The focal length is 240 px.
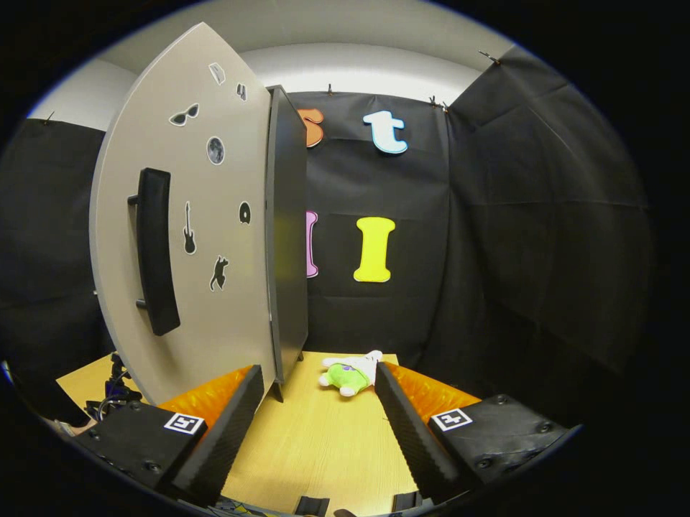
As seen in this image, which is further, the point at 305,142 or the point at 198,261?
the point at 305,142

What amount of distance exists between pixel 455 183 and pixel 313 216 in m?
0.621

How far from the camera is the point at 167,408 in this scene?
6.0 centimetres

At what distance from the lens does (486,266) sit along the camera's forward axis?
694mm

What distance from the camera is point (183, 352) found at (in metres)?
0.167

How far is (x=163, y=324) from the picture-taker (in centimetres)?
12.2

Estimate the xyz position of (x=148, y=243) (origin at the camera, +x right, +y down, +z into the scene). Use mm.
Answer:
(-129, -13, 112)

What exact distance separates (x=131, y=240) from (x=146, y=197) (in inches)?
1.64

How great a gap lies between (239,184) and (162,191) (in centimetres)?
19.1

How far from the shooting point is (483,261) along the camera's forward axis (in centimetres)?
71.1

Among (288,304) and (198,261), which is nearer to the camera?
(198,261)

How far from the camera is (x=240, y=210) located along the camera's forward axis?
306 mm

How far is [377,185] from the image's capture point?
0.881 metres

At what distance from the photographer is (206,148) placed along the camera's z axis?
0.201 m

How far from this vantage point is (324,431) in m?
0.413

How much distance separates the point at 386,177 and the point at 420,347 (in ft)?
2.917

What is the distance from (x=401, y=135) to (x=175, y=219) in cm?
99.1

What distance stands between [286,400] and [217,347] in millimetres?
448

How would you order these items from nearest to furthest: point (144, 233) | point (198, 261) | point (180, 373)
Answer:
point (144, 233) < point (180, 373) < point (198, 261)

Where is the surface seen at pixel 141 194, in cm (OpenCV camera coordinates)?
(-12.9, -4.9, 10.1)

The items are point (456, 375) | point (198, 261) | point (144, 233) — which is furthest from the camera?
point (456, 375)

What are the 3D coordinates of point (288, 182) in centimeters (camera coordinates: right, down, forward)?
(-12.6, -20.0, 49.3)

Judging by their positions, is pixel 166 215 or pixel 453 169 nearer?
pixel 166 215
